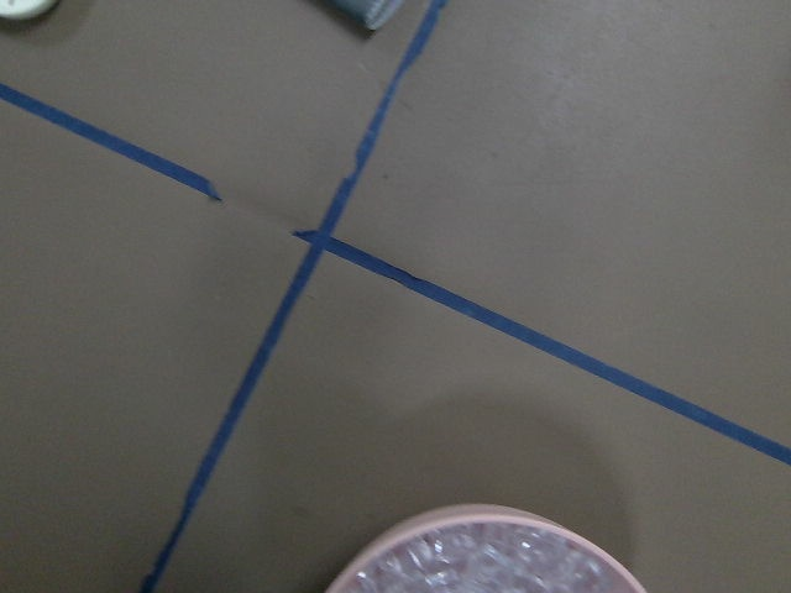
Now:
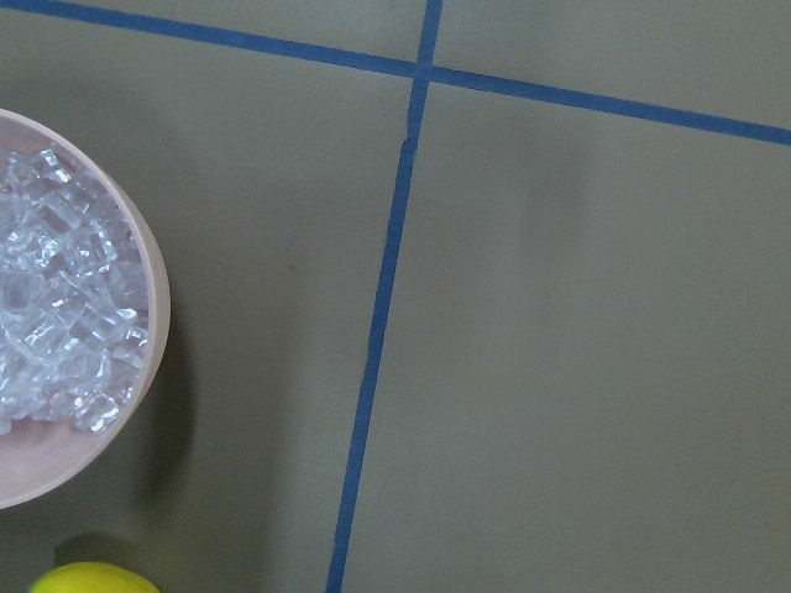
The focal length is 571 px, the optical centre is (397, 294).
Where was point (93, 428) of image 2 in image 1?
out of view
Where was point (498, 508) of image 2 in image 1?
out of view
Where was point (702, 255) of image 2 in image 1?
out of view
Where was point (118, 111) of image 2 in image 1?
[458, 390]
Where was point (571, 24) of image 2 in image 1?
out of view
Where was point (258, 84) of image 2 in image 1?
[593, 401]
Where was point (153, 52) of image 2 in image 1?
[506, 346]
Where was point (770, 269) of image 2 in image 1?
out of view
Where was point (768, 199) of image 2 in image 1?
out of view
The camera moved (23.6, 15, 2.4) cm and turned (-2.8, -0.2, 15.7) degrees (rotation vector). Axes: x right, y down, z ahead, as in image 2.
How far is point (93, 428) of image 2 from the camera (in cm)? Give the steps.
Same point in image 1: out of view, so can't triangulate
Estimated depth ≈ 32.5 cm
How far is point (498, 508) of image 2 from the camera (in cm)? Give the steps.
Same point in image 1: out of view, so can't triangulate
Estimated depth ≈ 38.2 cm
